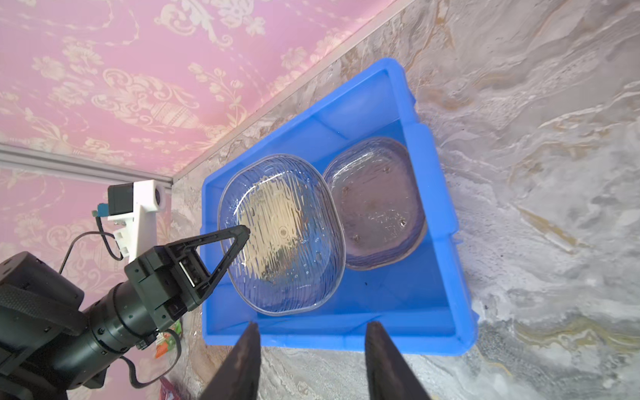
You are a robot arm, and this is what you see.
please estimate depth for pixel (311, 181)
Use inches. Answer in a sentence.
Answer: Seen from the camera, pixel (311, 181) lies at a depth of 9.9in.
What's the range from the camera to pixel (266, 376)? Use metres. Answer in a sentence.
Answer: Pixel (266, 376) is at a depth of 0.427m.
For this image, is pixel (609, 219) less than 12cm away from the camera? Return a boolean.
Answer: False
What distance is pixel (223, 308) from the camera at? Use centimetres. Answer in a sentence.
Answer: From the viewpoint of this photo, pixel (223, 308) is 40.7cm away.
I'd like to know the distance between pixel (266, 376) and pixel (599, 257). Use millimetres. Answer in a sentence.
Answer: The direct distance between pixel (266, 376) and pixel (599, 257) works out to 438mm.
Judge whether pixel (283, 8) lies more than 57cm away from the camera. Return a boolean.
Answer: False
